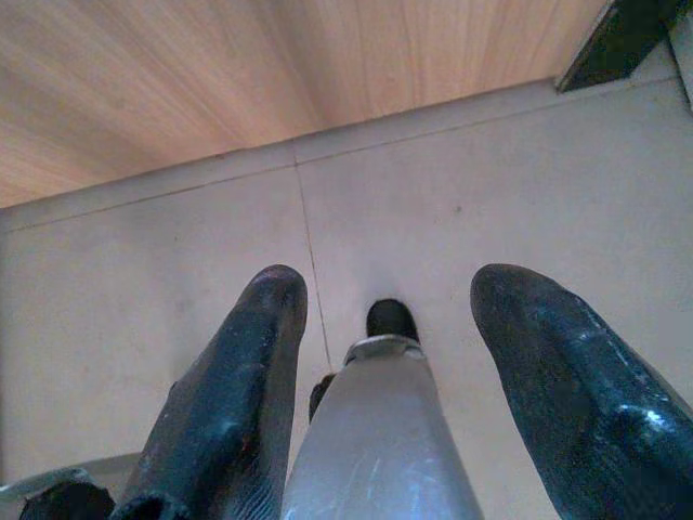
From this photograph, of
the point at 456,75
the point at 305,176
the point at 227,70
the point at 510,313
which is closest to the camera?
the point at 510,313

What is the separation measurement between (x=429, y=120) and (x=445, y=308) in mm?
287

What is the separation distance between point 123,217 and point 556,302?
0.771 metres

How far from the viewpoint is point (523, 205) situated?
63.4 cm

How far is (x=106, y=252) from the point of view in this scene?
28.44 inches

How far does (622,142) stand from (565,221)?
0.461 ft

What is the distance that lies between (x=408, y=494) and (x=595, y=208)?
61.7 centimetres

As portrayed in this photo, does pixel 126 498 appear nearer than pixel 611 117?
Yes

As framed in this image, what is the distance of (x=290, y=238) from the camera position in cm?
68.5

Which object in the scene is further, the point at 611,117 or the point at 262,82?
the point at 611,117

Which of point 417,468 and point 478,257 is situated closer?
point 417,468

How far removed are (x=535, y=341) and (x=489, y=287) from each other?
2.1cm

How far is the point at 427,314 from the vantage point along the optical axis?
2.103 ft

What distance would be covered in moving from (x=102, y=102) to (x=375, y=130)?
1.229ft

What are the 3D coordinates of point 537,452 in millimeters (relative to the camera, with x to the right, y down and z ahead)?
(33, 34, 74)

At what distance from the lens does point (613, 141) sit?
0.623 meters

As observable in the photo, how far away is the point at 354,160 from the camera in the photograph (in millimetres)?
678

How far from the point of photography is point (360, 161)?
2.221ft

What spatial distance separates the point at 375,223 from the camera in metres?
0.666

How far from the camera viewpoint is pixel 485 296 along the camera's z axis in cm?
9.4

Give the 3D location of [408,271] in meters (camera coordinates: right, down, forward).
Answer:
(0.096, 0.027, 0.651)

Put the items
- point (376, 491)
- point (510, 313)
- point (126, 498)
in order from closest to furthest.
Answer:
point (126, 498) < point (510, 313) < point (376, 491)

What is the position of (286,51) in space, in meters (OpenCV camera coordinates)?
(-0.062, -0.215, 0.457)
